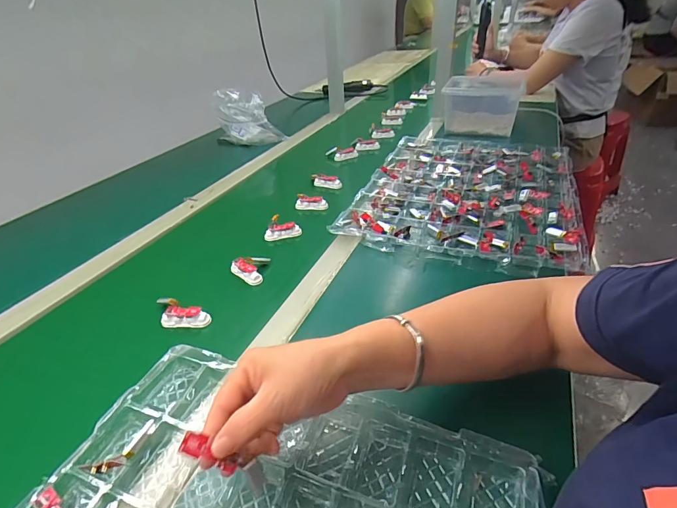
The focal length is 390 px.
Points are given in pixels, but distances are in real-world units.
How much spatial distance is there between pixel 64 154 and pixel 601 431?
164.1 centimetres

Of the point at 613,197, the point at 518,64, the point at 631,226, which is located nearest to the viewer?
the point at 518,64

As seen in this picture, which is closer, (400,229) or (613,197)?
(400,229)

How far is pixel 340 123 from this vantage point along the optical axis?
115.9cm

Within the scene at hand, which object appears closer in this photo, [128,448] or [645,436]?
[645,436]

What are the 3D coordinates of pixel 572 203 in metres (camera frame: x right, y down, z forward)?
(0.406, -0.088, 0.672)

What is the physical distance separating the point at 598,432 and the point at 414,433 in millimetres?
972

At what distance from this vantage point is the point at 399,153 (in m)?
0.904

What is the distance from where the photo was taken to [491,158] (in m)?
0.862

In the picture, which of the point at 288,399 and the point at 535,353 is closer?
the point at 288,399

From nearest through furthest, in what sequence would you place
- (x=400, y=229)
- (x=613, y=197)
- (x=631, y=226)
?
(x=400, y=229) → (x=631, y=226) → (x=613, y=197)

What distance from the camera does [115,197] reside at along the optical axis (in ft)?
2.519

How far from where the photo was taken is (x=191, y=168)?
97.6 centimetres

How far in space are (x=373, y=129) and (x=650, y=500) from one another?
96.2 cm

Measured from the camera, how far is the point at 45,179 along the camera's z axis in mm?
1090

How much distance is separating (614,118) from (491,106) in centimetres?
136.1

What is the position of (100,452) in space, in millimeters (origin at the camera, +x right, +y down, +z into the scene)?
(-215, 179, 349)

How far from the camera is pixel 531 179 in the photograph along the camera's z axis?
0.773 meters

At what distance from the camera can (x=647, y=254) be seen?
1868 millimetres

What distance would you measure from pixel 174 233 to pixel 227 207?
15.1cm

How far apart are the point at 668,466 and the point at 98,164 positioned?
1.347 metres

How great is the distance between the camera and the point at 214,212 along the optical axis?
0.769 metres

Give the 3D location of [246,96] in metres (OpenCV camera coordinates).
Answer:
(-0.234, -0.402, 0.973)
